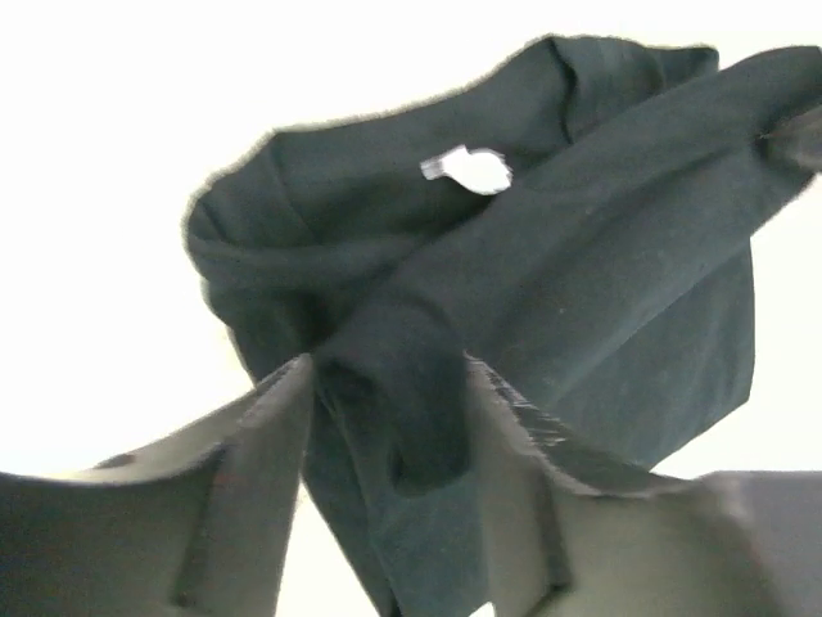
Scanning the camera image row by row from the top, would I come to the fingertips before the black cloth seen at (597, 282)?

no

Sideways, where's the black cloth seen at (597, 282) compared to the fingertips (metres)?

0.072 metres to the right

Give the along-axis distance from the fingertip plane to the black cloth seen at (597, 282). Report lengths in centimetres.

4.0 centimetres

